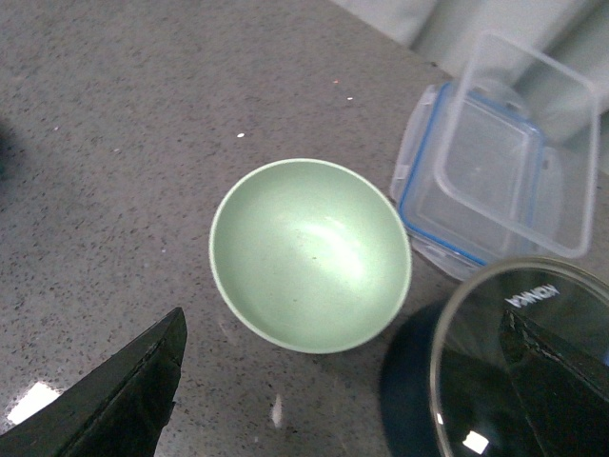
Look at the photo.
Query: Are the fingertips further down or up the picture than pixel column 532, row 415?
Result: Up
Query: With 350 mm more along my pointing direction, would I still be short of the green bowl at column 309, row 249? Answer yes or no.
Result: No
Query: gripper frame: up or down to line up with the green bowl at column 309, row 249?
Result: Down
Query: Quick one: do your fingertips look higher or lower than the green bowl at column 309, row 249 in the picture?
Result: Lower
